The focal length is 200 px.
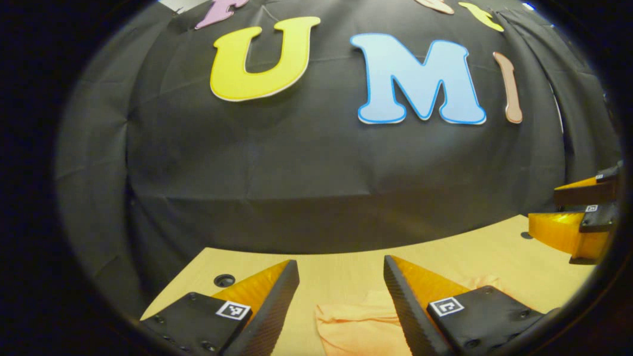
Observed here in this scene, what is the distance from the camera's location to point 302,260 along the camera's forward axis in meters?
0.47

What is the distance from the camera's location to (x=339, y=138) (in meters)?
0.44

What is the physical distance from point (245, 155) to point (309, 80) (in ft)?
0.88

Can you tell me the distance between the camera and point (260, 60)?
413 millimetres

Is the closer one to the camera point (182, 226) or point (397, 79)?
point (397, 79)

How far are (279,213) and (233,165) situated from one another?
190 mm

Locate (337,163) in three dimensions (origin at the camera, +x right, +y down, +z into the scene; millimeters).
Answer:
(49, -39, 450)

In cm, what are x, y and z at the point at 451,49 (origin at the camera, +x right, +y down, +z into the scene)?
(38.0, -43.3, 32.7)

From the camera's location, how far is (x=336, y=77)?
0.41 meters

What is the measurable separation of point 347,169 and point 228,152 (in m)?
0.32

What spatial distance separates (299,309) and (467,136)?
2.074 ft

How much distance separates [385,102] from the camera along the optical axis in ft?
1.34

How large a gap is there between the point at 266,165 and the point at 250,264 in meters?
0.31

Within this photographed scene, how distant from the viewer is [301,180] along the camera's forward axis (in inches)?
18.31

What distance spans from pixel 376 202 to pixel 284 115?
0.33m

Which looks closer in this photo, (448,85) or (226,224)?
(448,85)

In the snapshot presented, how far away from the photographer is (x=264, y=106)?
0.45 metres

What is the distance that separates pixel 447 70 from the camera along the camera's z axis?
35.3cm

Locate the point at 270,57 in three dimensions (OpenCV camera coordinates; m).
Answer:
(-0.136, -0.367, 0.409)

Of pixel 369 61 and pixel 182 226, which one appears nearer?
pixel 369 61

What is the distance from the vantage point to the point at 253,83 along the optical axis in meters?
0.42
